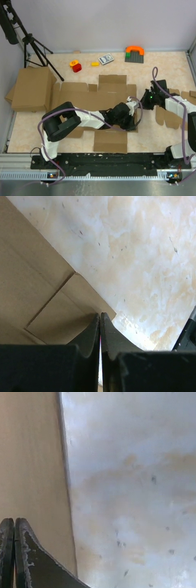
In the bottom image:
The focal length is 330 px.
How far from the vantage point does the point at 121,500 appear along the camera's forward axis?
0.162 metres

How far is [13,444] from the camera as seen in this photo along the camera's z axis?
170 millimetres

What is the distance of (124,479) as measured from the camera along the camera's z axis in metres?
0.156

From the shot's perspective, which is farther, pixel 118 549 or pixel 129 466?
pixel 118 549

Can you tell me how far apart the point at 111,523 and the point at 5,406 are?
0.079 metres

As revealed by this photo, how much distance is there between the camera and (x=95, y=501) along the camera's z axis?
0.551 ft

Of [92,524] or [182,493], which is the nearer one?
[182,493]

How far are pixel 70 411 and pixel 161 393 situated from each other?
0.040 m

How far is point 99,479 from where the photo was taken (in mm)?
161

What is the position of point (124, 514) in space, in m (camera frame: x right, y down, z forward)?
(0.012, 0.011, 0.165)

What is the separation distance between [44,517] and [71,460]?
41 millimetres

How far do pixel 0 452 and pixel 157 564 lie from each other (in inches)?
3.90

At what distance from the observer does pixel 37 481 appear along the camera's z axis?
0.174 meters

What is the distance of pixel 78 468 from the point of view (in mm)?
162

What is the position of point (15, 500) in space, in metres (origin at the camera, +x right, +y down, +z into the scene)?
(-0.048, 0.006, 0.187)

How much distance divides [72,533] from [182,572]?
57 mm

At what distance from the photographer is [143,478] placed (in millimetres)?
152

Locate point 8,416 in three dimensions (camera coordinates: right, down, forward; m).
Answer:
(-0.045, -0.037, 0.162)

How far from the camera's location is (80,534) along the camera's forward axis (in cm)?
18.1

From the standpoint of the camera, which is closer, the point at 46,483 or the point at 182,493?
the point at 182,493
